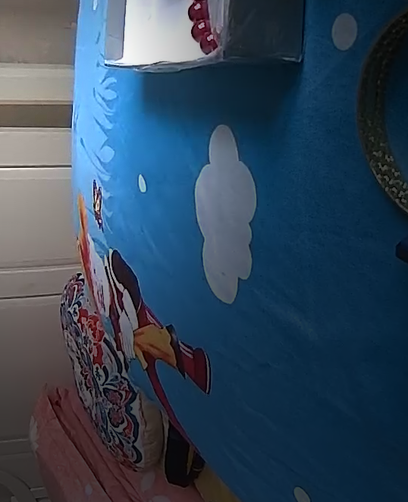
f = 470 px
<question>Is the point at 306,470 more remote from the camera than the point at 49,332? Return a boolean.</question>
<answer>False</answer>
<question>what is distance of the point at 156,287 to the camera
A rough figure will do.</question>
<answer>About 0.34 m.</answer>
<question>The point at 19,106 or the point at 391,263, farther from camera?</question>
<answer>The point at 19,106.</answer>
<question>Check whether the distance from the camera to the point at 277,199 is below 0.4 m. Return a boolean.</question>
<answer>True</answer>
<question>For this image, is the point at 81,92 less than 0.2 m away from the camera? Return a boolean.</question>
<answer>False</answer>
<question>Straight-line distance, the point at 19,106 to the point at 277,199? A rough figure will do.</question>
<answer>About 0.79 m.</answer>
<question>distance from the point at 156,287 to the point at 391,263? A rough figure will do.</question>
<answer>About 0.22 m.</answer>
